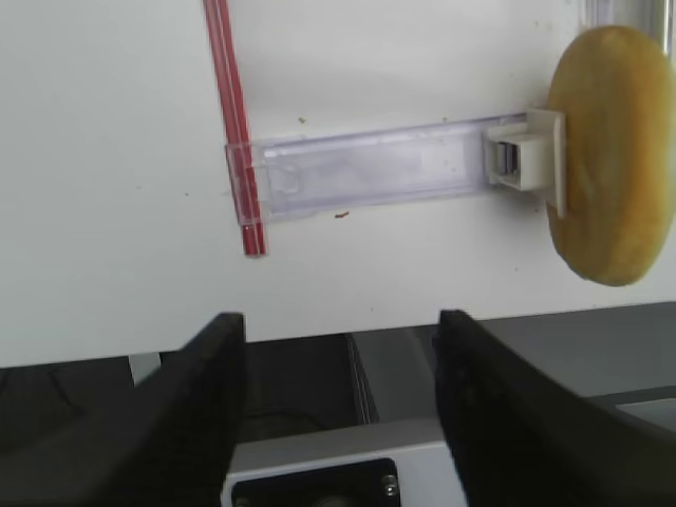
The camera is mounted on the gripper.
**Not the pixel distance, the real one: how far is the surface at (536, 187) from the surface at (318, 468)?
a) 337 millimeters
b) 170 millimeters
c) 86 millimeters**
b

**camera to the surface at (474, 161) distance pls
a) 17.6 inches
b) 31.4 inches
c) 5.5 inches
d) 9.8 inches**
d

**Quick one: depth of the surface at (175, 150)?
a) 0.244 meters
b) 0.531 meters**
a

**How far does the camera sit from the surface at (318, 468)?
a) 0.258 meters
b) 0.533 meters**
a

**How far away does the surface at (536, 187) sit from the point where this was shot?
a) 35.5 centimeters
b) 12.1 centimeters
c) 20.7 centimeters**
c

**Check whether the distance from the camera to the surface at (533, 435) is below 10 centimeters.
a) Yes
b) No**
a

